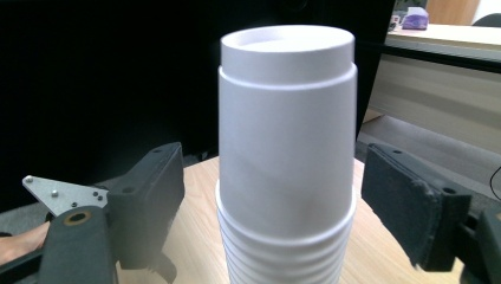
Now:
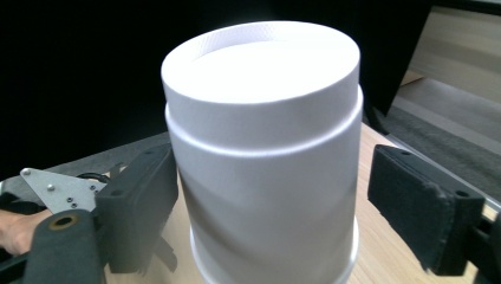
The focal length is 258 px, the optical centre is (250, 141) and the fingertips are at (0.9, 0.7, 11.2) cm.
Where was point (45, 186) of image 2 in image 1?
[49, 192]
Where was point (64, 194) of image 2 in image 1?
[68, 200]
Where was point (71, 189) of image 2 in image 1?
[75, 195]
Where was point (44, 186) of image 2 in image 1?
[48, 192]
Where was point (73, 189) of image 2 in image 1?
[77, 195]
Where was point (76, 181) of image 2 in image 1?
[78, 188]
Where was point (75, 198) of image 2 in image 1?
[79, 203]
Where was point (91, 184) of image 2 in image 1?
[94, 190]
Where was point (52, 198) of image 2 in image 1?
[56, 203]
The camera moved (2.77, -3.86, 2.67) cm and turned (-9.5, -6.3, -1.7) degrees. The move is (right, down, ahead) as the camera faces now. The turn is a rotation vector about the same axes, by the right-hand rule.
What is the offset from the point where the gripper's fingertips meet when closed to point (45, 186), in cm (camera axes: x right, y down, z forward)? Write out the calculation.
Match in image 1: (49, 192)
Lens distortion: small
With the camera's turn undone = (49, 192) rotated by (9.5, 6.3, 1.7) degrees = (93, 141)
Parallax in x = 93 − 45 = 48 px
Pixels from centre = 93 − 250 = -157 px
Depth = (focal length × move right − pixels from centre × move ahead) / parallax = (258 × 2.77 − (-157) × 2.67) / 48 = (714.66 − (-419.19)) / 48 = 1133.85 / 48 = 23.6 cm
Right of the camera ≈ -19.0 cm
Down from the camera ≈ 4.1 cm
Offset = (right, down, depth) − fingertips = (-19.0, 4.1, 23.6) − (0.9, 0.7, 11.2) = (-19.9, 3.4, 12.4) cm
Would the fingertips close on that exact spot? no
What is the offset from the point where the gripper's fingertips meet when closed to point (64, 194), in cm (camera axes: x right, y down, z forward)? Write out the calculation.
Match in image 1: (68, 200)
Lens distortion: small
With the camera's turn undone = (68, 200) rotated by (9.5, 6.3, 1.7) degrees = (110, 149)
Parallax in x = 110 − 64 = 46 px
Pixels from centre = 110 − 250 = -140 px
Depth = (focal length × move right − pixels from centre × move ahead) / parallax = (258 × 2.77 − (-140) × 2.67) / 46 = (714.66 − (-373.8)) / 46 = 1088.46 / 46 = 23.7 cm
Right of the camera ≈ -17.3 cm
Down from the camera ≈ 4.9 cm
Offset = (right, down, depth) − fingertips = (-17.3, 4.9, 23.7) − (0.9, 0.7, 11.2) = (-18.2, 4.2, 12.5) cm
Would the fingertips close on that exact spot? no
